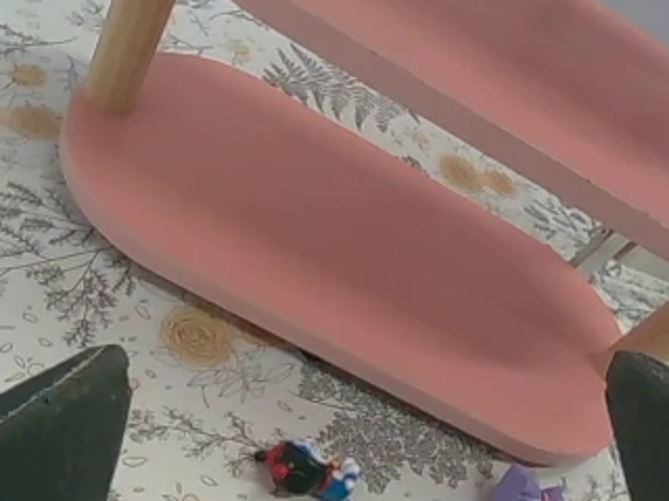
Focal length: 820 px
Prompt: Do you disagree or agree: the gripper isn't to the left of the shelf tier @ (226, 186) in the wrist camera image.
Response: agree

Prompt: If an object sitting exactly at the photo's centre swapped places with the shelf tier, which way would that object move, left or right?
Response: left

